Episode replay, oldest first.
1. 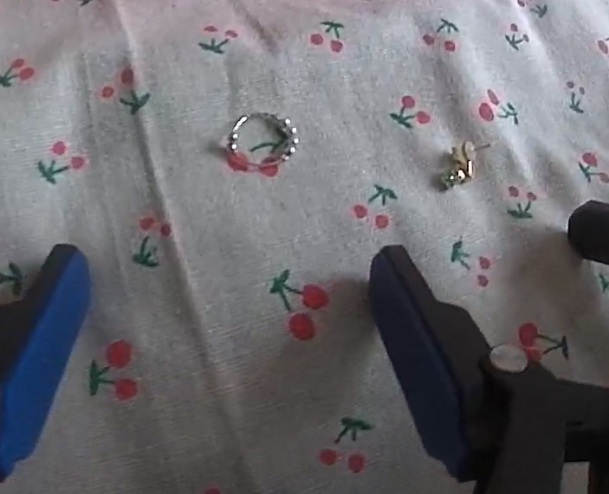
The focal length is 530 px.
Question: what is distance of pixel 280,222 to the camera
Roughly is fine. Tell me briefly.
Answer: About 13 cm.

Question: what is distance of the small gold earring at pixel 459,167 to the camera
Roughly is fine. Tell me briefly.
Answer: Estimated at 15 cm.

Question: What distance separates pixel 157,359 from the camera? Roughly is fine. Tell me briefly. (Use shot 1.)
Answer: Approximately 11 cm.

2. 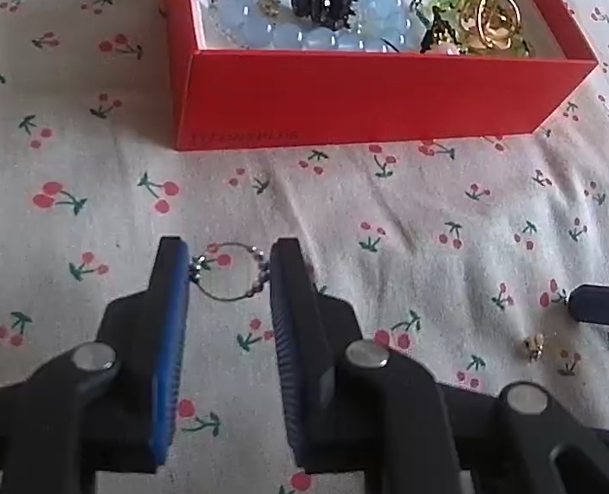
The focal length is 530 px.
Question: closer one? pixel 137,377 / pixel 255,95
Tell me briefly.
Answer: Pixel 137,377.

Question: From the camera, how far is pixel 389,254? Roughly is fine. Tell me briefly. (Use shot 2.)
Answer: 20 cm or so.

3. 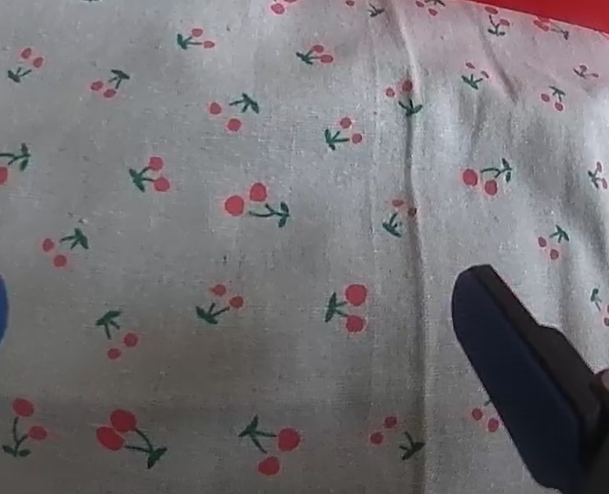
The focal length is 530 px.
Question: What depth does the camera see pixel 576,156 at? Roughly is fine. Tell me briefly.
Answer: Close to 18 cm.

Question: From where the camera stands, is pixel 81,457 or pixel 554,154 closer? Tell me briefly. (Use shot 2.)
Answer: Pixel 81,457 is nearer.

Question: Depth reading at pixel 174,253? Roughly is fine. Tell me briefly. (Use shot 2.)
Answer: Approximately 12 cm.

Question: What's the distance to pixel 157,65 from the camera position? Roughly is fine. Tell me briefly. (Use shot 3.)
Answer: About 16 cm.

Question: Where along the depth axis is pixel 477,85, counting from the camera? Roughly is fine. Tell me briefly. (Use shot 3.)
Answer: 18 cm or so.

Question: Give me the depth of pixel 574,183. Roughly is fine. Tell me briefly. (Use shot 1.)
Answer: Pixel 574,183 sits about 16 cm away.

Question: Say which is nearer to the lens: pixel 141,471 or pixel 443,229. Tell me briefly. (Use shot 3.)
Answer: Pixel 141,471 is closest.

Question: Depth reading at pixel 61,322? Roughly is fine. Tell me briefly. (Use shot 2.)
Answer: Estimated at 15 cm.

